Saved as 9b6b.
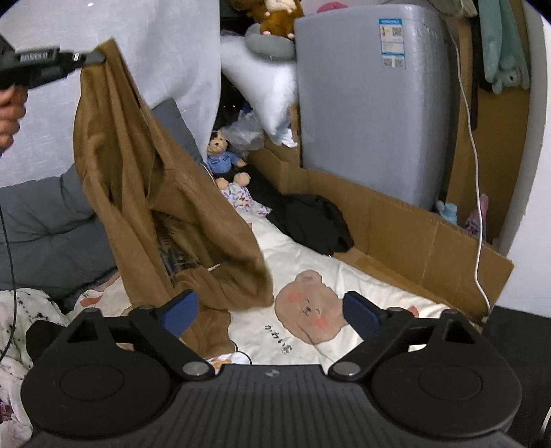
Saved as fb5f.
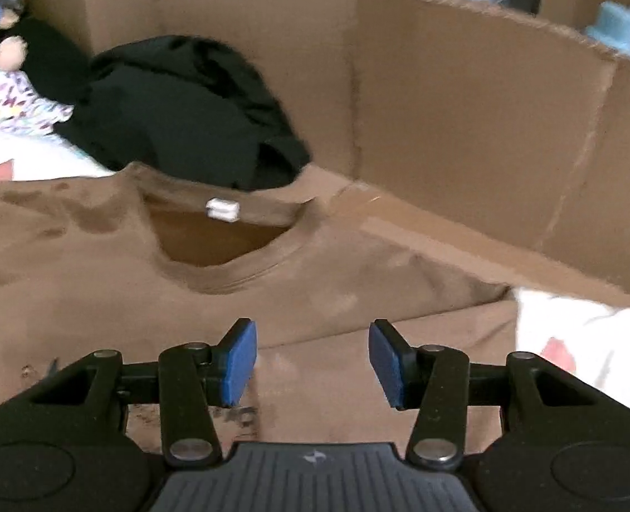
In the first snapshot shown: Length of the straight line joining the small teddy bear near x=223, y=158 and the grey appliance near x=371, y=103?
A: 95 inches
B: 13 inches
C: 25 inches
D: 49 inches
C: 25 inches
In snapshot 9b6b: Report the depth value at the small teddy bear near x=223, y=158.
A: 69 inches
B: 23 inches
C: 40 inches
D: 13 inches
C: 40 inches
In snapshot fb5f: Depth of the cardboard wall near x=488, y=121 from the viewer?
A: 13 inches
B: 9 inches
A: 13 inches
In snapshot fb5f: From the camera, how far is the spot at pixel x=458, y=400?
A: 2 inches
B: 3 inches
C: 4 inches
B: 3 inches
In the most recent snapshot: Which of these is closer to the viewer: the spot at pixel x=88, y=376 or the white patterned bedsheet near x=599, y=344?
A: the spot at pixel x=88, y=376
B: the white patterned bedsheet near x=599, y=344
A: the spot at pixel x=88, y=376
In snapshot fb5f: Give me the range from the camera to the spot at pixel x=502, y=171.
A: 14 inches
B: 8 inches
A: 14 inches
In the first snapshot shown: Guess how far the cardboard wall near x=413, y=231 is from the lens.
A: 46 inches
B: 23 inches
B: 23 inches
